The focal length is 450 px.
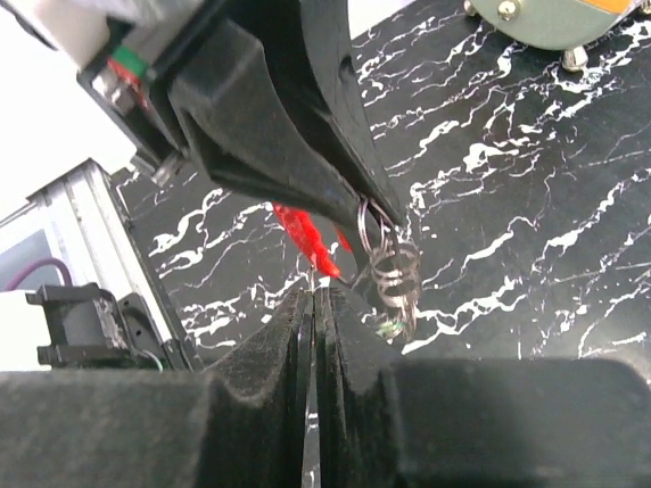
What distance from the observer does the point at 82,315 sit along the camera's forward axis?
321mm

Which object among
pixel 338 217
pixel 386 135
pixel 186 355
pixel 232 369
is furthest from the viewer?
pixel 386 135

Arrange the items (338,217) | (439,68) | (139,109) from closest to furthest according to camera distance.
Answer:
(139,109) < (338,217) < (439,68)

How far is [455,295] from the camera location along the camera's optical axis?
16.10 inches

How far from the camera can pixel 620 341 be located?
0.363 meters

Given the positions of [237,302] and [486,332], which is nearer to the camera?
[486,332]

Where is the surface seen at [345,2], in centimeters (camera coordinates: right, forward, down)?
(0.5, 11.9, -6.5)

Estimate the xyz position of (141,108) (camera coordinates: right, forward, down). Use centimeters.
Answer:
(-5.1, 12.3, -3.7)

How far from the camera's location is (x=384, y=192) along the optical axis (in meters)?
0.176

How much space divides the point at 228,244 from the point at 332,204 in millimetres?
341

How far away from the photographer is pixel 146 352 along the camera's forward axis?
0.430 m

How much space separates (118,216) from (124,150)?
0.385ft

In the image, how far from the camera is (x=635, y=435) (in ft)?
0.101

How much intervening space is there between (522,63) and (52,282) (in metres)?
0.599

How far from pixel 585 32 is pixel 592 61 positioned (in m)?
0.079

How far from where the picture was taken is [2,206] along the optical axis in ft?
1.861

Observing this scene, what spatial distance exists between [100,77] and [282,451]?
86 mm

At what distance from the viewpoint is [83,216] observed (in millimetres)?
552

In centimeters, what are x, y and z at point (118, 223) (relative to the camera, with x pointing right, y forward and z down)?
(-24.8, 53.4, -2.5)

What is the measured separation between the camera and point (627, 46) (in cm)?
50.4

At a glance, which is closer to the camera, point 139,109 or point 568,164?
point 139,109

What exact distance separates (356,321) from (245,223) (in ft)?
1.309
